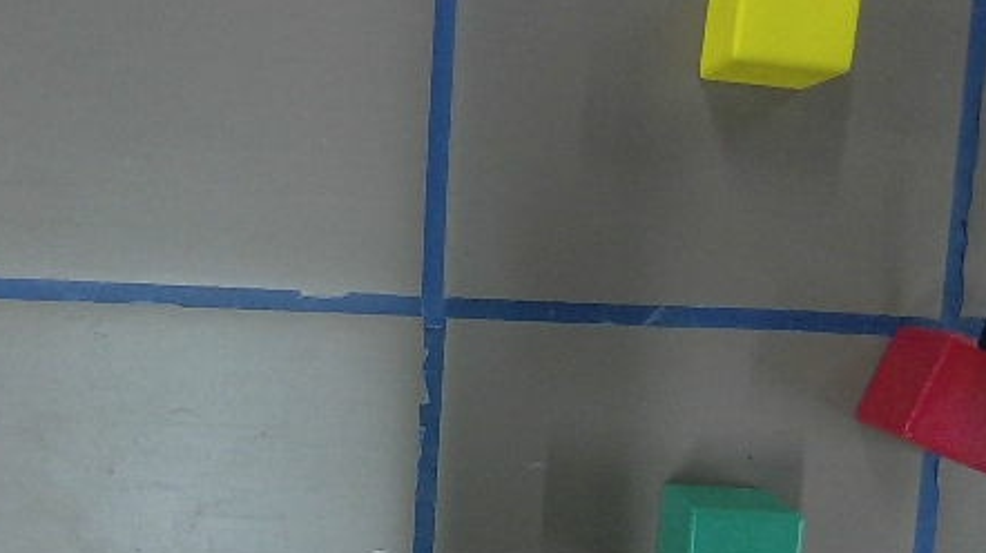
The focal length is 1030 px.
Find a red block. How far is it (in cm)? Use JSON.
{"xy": [944, 395], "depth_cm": 44.0}
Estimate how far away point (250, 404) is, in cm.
49.4
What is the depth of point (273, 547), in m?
0.501
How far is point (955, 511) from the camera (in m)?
0.495
